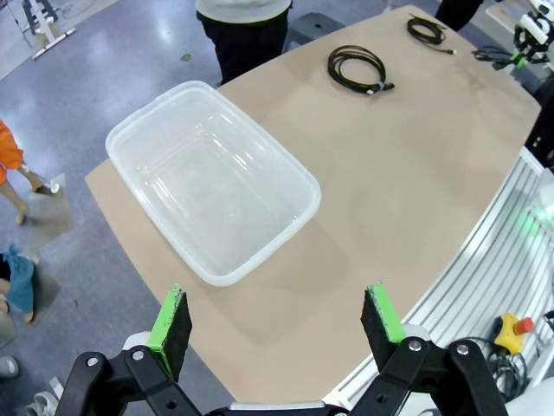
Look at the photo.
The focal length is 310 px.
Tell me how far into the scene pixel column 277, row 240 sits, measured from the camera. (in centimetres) It's about 40.7 cm away.
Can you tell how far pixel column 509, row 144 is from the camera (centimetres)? I'd say 65.0 cm.
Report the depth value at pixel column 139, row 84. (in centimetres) The depth is 187.8 cm.
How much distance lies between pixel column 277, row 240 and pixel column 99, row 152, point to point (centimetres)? Estimated: 168.0 cm.
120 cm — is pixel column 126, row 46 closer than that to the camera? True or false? false
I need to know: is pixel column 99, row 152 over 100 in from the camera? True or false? false
